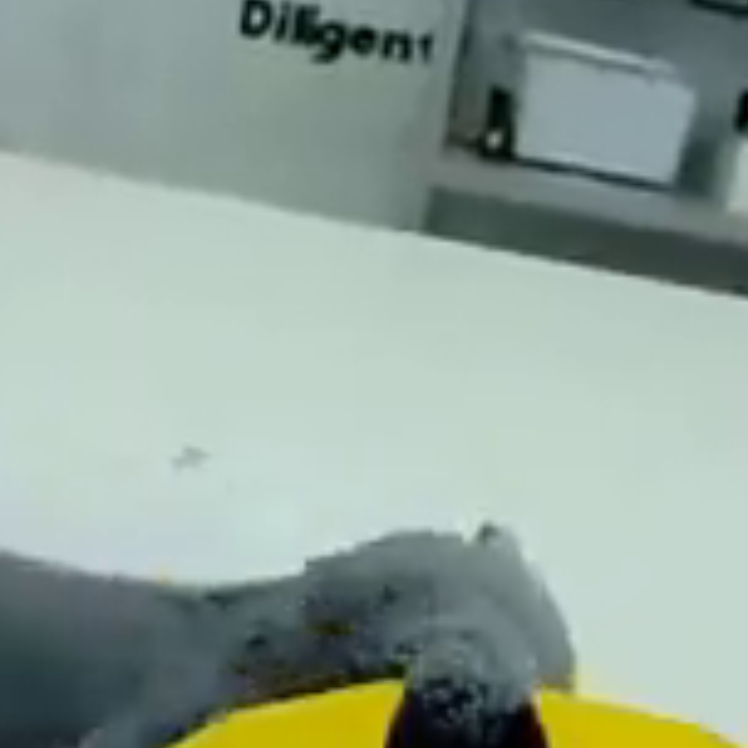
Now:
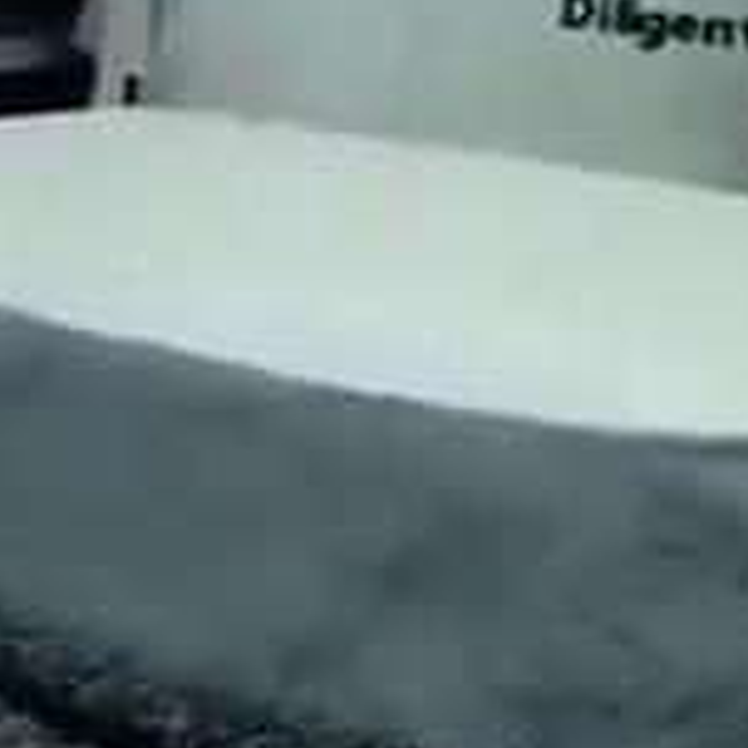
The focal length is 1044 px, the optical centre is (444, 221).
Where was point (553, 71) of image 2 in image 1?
[225, 79]
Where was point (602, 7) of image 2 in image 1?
[281, 16]
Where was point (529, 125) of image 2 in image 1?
[199, 133]
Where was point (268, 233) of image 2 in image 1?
out of view
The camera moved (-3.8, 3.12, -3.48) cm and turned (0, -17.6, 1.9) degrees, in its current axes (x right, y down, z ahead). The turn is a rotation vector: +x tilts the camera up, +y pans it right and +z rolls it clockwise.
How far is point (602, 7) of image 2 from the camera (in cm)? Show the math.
Same point in image 1: (281, 16)
Lens distortion: small
Corrected for the turn = (281, 16) rotated by (0, 17.6, -1.9) degrees = (597, 16)
Disparity in y = 16 - 7 = 9 px, too small to triangulate
Depth by eye ≈ 264.4 cm
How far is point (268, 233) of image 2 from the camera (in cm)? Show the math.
Same point in image 1: out of view, so can't triangulate
Depth by eye ≈ 64.3 cm
